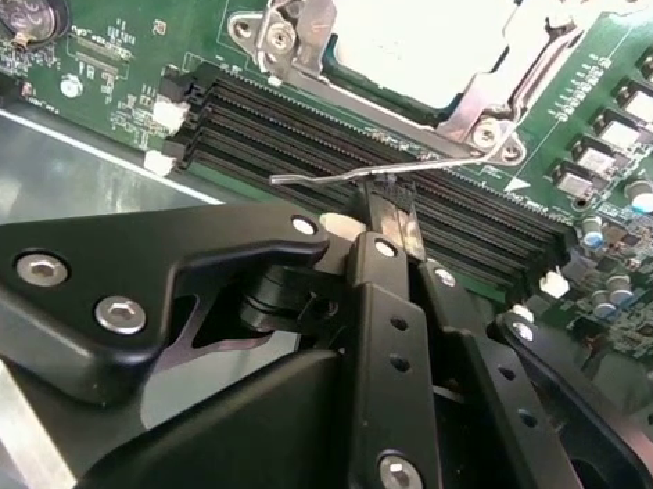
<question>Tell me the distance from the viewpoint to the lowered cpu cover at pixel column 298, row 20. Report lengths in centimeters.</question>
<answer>around 15.7 centimeters</answer>
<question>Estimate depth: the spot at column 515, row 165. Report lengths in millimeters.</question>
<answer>around 182 millimeters</answer>
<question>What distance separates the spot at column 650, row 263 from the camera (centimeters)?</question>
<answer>around 19.8 centimeters</answer>
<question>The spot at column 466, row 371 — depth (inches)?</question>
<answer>around 3.8 inches</answer>
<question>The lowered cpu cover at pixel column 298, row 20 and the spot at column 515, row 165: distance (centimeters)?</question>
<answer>around 8.4 centimeters</answer>
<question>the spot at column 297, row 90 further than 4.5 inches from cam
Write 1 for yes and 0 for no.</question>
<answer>1</answer>
